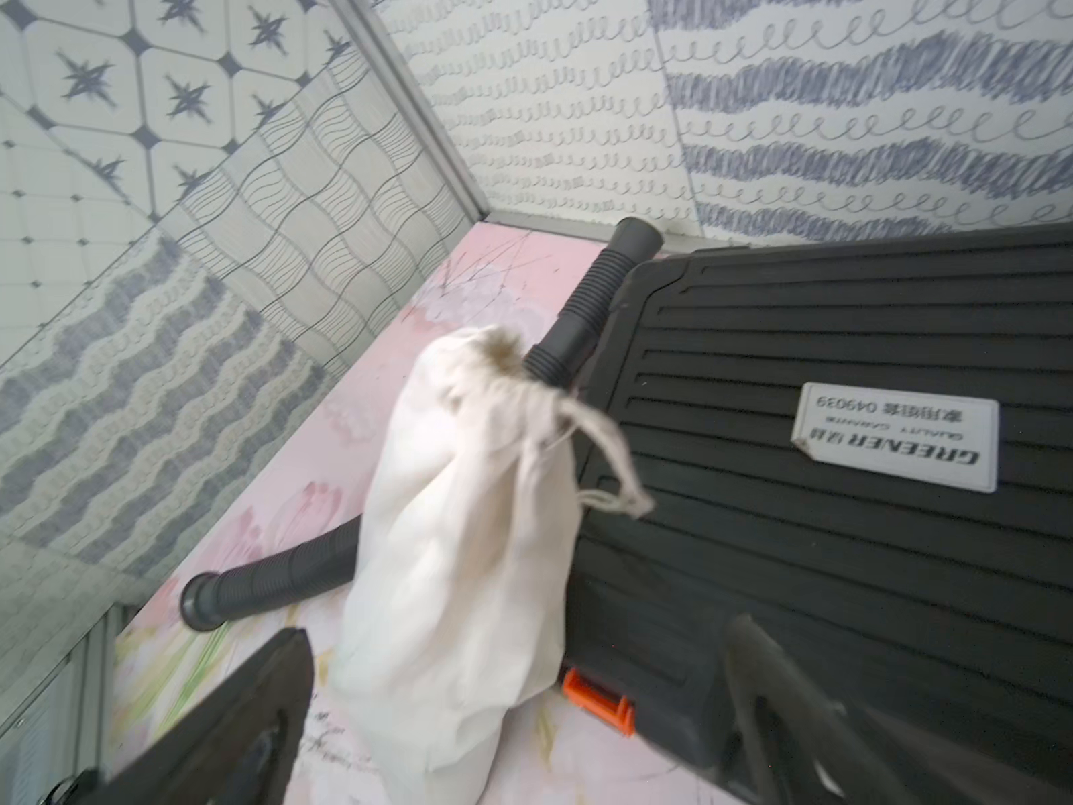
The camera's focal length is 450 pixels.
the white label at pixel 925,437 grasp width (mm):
38
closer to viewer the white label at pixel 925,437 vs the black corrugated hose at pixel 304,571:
white label
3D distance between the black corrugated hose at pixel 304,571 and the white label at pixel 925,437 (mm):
434
